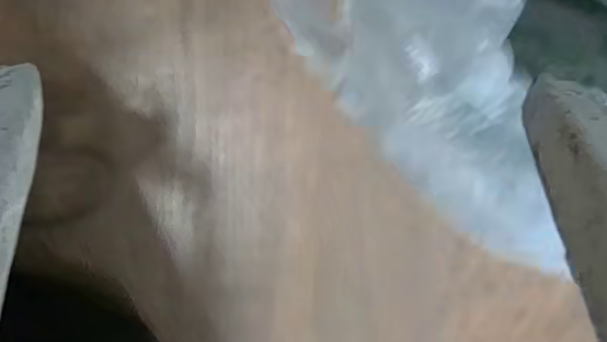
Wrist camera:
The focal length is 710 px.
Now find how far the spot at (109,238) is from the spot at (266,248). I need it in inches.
5.3
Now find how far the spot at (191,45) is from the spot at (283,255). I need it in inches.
8.8
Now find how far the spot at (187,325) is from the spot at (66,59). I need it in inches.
11.3
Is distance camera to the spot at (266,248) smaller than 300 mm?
no
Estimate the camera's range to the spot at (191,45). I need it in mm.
477
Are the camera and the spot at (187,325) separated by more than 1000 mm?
no
